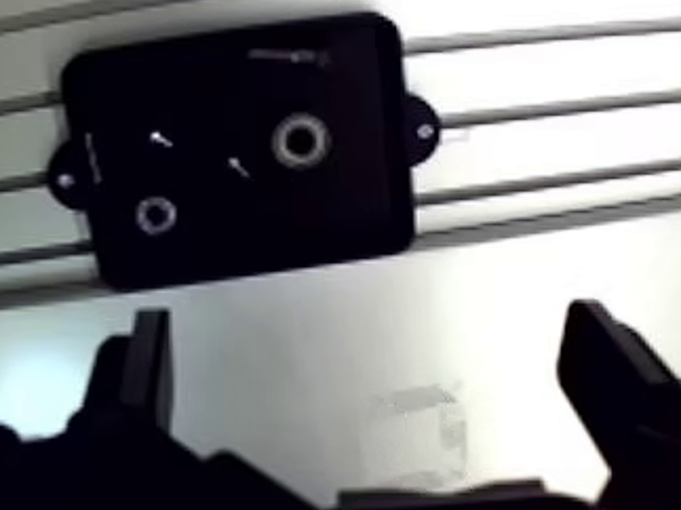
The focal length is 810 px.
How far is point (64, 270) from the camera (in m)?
0.527
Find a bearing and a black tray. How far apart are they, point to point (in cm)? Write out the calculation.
Bearing: pixel (302, 144), depth ~ 48.3 cm
Black tray: pixel (361, 218), depth ~ 50.0 cm
Offset in the image plane ~ 5.8 cm
Depth offset = 50.0 - 48.3 = 1.7 cm
Distance = sqrt(offset in the image plane**2 + depth offset**2) = sqrt(5.8**2 + 1.7**2) = 6.0 cm
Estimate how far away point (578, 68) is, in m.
0.481
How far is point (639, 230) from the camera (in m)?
0.517
